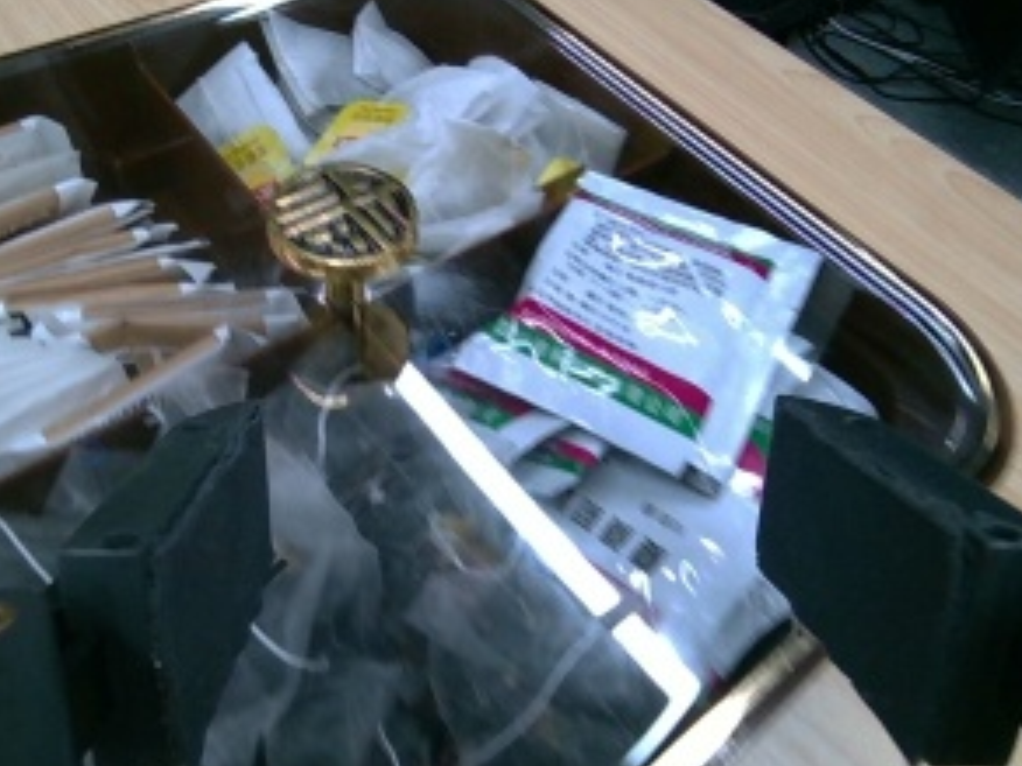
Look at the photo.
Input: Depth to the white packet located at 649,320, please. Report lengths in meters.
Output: Around 0.194 meters.
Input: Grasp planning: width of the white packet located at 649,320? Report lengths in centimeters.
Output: Somewhere near 6.6 centimeters.
